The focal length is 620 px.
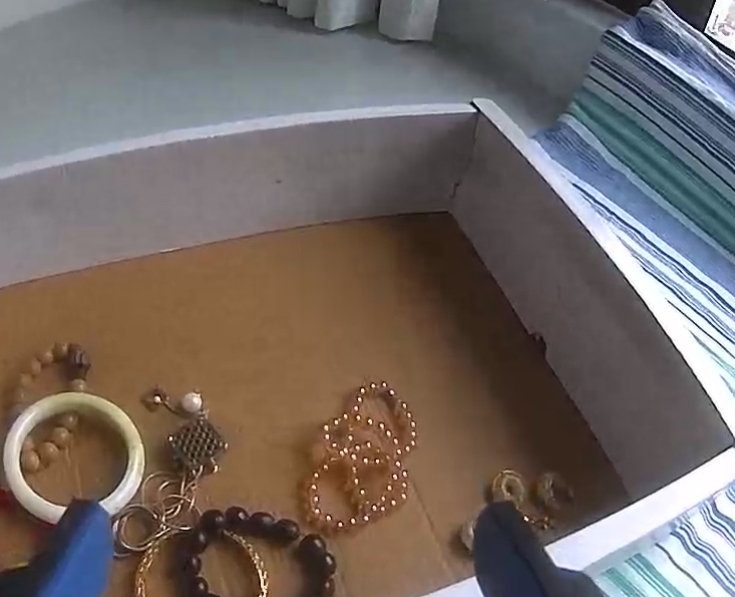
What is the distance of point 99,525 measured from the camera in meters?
0.100

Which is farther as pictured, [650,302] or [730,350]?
[730,350]

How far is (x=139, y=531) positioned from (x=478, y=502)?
189 mm

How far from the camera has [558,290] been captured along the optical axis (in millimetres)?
395

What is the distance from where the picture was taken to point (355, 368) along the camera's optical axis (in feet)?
1.260

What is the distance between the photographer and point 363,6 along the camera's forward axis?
729 millimetres

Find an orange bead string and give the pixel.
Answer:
(364, 461)

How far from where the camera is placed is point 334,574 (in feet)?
0.962

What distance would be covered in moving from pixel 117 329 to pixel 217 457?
118mm

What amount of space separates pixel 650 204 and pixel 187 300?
1.506 feet

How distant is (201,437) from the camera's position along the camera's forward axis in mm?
320

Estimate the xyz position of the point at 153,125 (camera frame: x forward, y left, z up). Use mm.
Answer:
(547, 200, 168)

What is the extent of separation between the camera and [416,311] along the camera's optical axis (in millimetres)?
425

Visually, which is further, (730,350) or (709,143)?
(709,143)

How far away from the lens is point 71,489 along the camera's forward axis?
0.298 m

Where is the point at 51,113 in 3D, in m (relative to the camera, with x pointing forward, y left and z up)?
(0.547, 0.314, 0.194)

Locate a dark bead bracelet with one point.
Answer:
[251, 569]

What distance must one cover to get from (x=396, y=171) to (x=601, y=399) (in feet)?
0.717

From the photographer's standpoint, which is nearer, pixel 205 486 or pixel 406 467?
pixel 205 486
